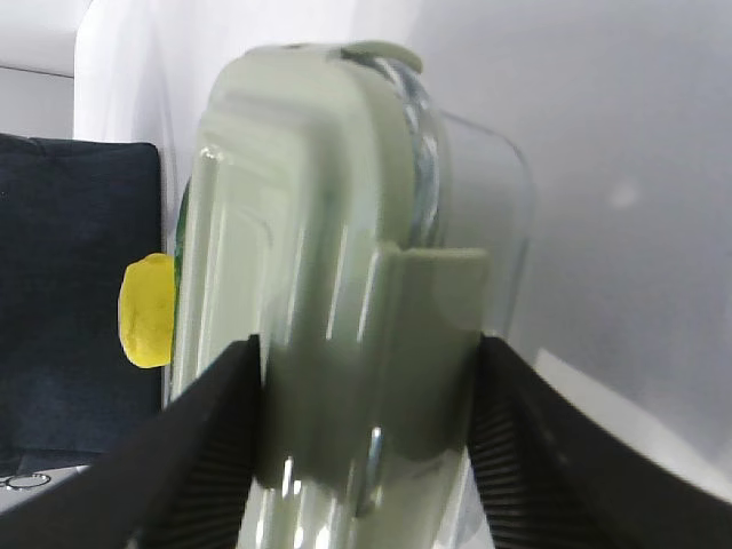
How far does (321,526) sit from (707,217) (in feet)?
0.289

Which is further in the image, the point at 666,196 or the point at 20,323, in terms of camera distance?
the point at 20,323

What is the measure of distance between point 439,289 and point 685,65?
0.062 m

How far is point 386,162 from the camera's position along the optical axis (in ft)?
0.298

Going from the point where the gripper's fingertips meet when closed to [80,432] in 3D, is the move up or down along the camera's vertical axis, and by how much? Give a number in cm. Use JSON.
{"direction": "down", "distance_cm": 9.4}

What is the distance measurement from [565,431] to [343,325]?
0.038 metres

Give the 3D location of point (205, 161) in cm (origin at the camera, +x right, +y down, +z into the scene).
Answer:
(-4.1, -2.3, 14.1)

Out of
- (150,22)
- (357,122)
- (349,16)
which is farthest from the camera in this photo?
(150,22)

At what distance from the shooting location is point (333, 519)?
3.93 inches

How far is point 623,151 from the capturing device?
0.114 metres

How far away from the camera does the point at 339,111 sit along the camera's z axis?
0.099 metres

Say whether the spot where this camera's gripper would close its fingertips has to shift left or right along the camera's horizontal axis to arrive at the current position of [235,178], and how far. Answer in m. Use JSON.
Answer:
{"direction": "left", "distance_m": 0.030}

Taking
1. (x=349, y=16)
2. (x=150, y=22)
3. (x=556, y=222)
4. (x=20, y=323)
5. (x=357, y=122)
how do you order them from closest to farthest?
(x=357, y=122)
(x=556, y=222)
(x=349, y=16)
(x=20, y=323)
(x=150, y=22)

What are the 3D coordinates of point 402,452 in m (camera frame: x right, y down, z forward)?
(0.006, 0.036, 0.101)

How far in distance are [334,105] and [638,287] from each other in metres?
0.069

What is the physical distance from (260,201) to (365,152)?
37 mm

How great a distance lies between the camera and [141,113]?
1.562 ft

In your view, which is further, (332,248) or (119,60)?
(119,60)

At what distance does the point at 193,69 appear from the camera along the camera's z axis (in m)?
0.356

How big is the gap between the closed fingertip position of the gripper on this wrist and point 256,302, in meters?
0.028

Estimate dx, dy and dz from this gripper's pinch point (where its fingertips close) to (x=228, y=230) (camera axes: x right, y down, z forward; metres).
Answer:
(-0.033, -0.031, 0.015)

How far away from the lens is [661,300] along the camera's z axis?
0.352 ft

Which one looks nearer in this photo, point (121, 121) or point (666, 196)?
point (666, 196)

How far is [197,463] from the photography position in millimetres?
75

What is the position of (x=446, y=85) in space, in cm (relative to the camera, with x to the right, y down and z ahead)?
(2.2, -4.7, 15.9)

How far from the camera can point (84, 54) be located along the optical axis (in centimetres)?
75.1

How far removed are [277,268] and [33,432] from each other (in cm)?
33.9
